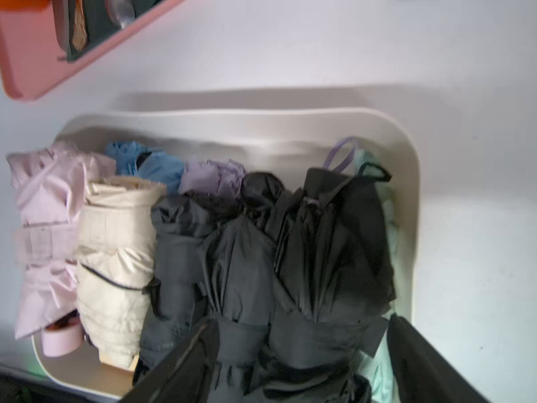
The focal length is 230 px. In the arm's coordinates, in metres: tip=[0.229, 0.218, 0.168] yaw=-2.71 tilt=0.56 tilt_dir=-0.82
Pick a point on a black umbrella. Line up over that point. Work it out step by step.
Black umbrella: at (326, 244)
Spot straight below the gripper: (315, 293)
Gap right in the image ~ 0.006 m
Gap up in the image ~ 0.027 m
Image right, in the arm's axes = (cos(yaw), sin(yaw)) = (cos(-2.71), sin(-2.71)) = (-0.908, -0.418)
Image up, in the arm's axes = (-sin(yaw), cos(yaw)) = (0.418, -0.908)
Move = gap right * image right + gap up * image up = 0.006 * (-0.908, -0.418) + 0.027 * (0.418, -0.908) = (0.006, -0.027) m
Goal = tip + move = (0.229, 0.218) + (0.006, -0.027) = (0.235, 0.191) m
Distance to move = sqrt(0.006**2 + (-0.027)**2) = 0.028 m
Lined up already (within 0.02 m)? 0.028 >= 0.02, so no
